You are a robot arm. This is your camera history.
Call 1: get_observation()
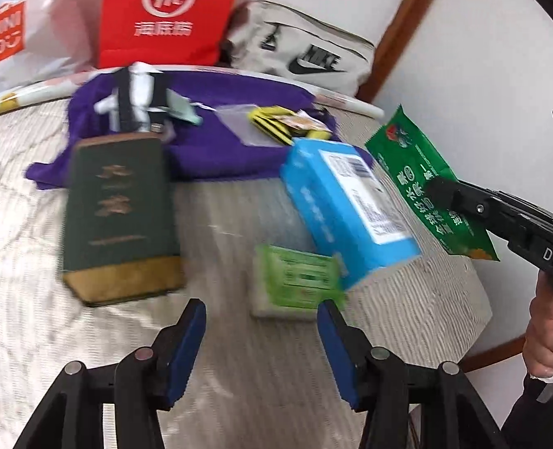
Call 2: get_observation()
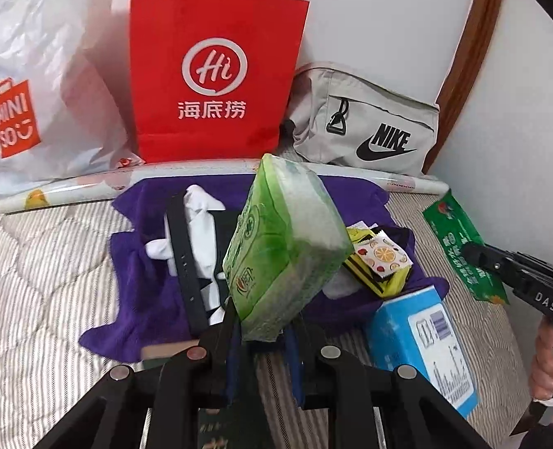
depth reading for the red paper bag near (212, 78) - 0.290 meters
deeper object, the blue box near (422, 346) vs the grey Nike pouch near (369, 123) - The grey Nike pouch
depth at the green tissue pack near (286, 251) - 0.074 meters
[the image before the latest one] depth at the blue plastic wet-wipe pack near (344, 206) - 0.218 meters
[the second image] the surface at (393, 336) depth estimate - 0.203 meters
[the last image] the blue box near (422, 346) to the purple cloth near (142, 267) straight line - 0.278 meters
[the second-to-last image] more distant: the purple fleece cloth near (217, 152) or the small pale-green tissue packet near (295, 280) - The purple fleece cloth
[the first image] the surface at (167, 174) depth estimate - 0.168 meters
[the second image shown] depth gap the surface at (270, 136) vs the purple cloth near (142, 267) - 0.179 meters
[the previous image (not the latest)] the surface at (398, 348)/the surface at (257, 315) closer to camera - The surface at (257, 315)
